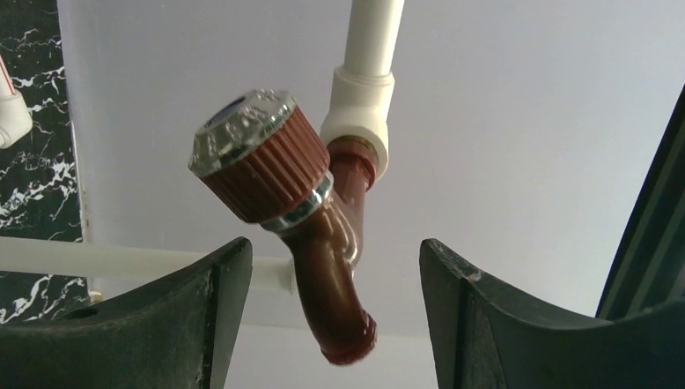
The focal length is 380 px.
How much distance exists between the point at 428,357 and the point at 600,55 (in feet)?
1.964

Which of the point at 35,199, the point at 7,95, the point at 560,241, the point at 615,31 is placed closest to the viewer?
the point at 7,95

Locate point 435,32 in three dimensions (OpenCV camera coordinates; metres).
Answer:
(0.138, -0.241, 0.563)

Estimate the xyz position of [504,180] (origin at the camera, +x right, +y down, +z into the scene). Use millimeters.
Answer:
(279, -24, 650)

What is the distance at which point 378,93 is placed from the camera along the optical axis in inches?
7.61

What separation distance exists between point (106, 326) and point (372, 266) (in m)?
0.658

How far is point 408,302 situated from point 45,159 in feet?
2.045

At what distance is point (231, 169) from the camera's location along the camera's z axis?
0.107 metres

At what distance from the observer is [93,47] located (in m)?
0.551

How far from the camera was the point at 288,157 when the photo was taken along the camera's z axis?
0.112 meters

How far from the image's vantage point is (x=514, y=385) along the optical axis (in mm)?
63

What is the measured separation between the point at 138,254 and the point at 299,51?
391 mm

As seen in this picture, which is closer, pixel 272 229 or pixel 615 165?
pixel 272 229

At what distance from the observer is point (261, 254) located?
0.694 metres

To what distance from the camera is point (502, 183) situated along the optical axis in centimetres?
65.1

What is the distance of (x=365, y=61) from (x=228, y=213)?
1.731 feet

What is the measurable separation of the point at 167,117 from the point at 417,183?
0.414m

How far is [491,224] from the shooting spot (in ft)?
2.232

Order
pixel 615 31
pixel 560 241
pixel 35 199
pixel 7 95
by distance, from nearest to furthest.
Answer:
pixel 7 95 → pixel 35 199 → pixel 615 31 → pixel 560 241

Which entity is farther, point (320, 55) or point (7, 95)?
point (320, 55)

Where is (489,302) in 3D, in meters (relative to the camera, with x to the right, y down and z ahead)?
(0.031, 0.023, 0.079)

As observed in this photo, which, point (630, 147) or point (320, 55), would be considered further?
point (630, 147)

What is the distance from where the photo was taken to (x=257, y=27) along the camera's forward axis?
1.834 ft
